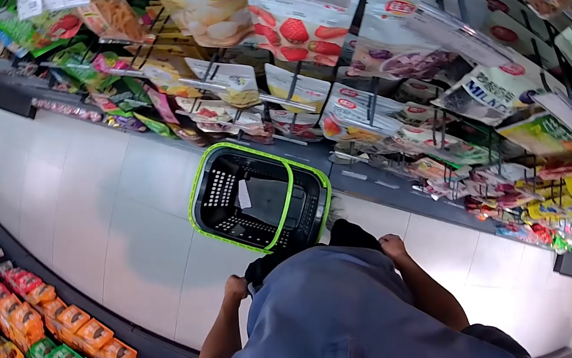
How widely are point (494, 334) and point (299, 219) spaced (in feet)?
3.824

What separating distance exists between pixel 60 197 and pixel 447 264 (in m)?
2.728

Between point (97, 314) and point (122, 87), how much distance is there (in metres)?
1.462

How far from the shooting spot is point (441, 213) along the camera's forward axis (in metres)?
1.304

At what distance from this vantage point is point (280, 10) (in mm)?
281

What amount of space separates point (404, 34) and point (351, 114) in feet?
0.919

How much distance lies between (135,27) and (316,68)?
40.7 centimetres

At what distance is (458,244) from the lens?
143.5 cm

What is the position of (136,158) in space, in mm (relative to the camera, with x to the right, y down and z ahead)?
(-954, -124, 1506)

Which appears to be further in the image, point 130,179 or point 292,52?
point 130,179

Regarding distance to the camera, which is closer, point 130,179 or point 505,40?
point 505,40

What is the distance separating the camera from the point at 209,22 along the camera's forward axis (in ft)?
1.179

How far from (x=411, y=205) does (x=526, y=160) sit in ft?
2.528

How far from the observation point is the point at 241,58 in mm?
634

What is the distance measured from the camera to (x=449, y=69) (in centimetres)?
36.9

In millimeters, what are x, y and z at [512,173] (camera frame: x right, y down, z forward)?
(623, -12, 538)

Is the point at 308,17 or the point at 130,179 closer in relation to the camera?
the point at 308,17

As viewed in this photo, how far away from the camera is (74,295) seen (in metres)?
1.208

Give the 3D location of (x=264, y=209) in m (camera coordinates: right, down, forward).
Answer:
(-0.113, 0.163, 1.420)

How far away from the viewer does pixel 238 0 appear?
32.3 centimetres

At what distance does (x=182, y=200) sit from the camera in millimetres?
1586
